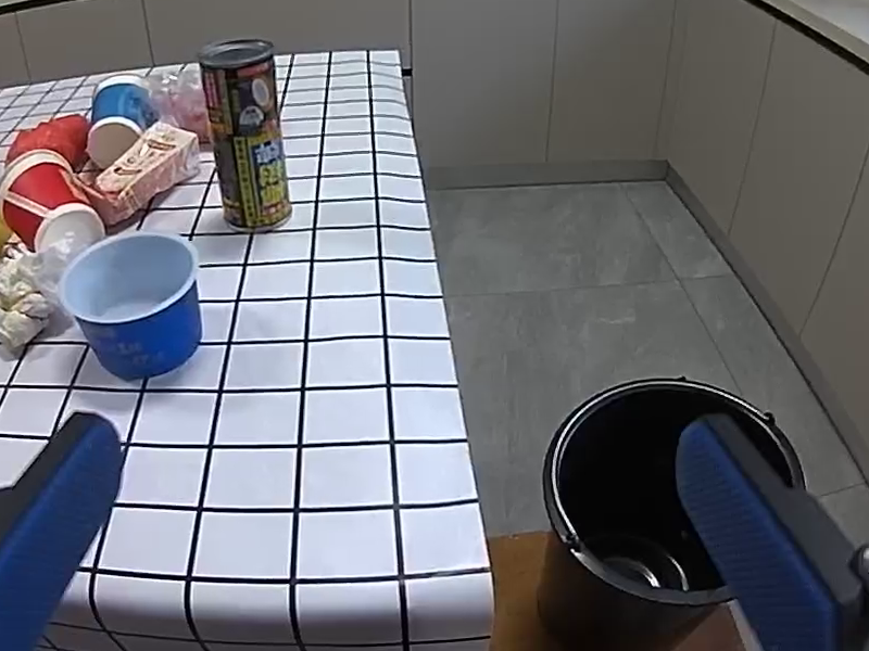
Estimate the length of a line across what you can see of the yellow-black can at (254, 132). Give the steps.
Physical size ≈ 4.6 cm
Endpoints: (212, 138), (280, 130)
Size in the image = √((280 − 212)² + (138 − 130)²) = 68 px
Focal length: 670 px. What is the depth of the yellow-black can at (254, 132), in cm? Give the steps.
Distance = focal length × physical size ÷ size in the image = 670 × 4.6 ÷ 68 = 45.3 cm
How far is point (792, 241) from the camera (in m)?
1.422
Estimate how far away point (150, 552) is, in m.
0.259
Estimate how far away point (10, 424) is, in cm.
31.8
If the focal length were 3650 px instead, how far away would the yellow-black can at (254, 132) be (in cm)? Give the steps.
Distance = focal length × physical size ÷ size in the image = 3650 × 4.6 ÷ 68 = 246.9 cm
